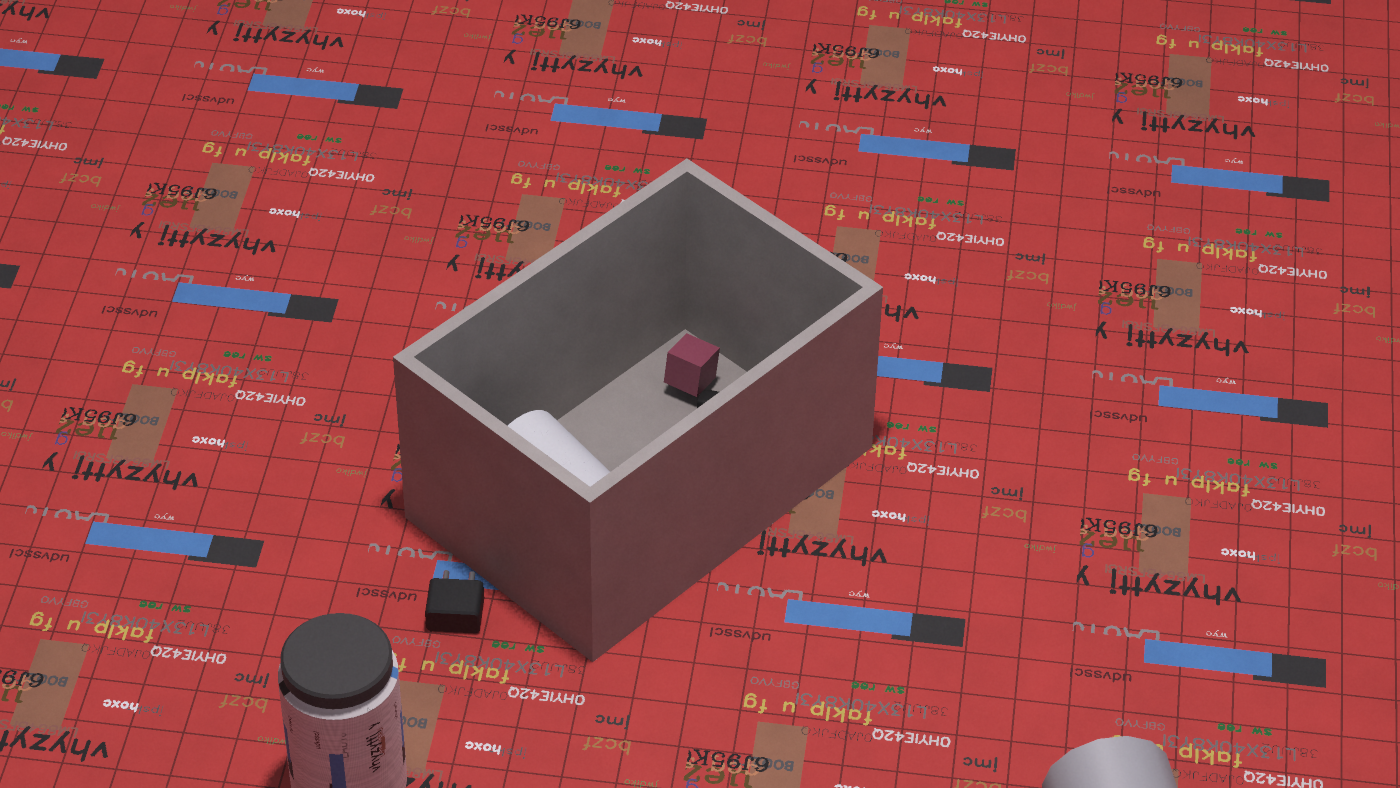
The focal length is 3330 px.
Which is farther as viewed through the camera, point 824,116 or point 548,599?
point 824,116

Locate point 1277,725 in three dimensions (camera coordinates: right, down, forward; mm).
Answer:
(410, 235, 2362)

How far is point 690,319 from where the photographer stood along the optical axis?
8.591ft

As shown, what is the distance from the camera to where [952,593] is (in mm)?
2445

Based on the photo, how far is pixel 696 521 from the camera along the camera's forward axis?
2.401 m

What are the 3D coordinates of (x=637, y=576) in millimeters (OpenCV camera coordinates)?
(-45, 130, 2378)

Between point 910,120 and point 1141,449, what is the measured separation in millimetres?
414

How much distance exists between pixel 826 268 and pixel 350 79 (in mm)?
585

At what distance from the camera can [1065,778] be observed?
75.82 inches

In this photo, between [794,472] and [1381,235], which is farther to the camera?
[1381,235]

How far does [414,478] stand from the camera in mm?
2446

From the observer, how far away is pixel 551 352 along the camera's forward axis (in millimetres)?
2503

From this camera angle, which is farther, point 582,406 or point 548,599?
point 582,406

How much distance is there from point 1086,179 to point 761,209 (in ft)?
1.300

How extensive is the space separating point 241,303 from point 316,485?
0.211m

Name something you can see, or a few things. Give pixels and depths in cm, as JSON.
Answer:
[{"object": "jar", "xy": [342, 705], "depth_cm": 219.6}]

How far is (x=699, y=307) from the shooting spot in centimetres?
260.0

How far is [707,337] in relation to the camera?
2614 millimetres
